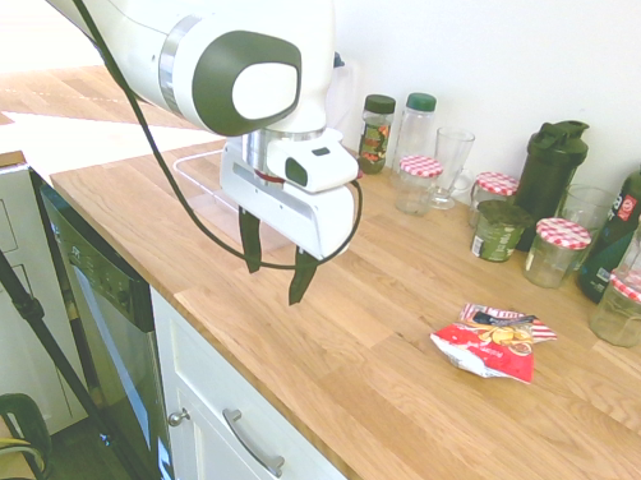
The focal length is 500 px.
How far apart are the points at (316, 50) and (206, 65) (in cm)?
11.8
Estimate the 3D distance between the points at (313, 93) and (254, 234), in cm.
21.2
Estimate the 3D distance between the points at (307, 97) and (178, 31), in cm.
12.9
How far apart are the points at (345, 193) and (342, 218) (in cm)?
2.6
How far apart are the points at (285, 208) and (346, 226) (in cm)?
7.4
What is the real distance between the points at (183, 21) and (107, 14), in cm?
6.6
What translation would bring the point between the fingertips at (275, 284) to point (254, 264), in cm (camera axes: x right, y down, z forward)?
-2.9, -2.6, 1.4
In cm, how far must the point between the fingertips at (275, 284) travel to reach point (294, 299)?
5.0
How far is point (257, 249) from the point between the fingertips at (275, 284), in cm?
5.2
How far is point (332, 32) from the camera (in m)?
0.459
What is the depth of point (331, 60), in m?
0.474
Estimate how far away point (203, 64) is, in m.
0.383
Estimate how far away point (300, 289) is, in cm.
60.9
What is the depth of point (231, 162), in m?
0.595
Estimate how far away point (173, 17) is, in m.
0.412
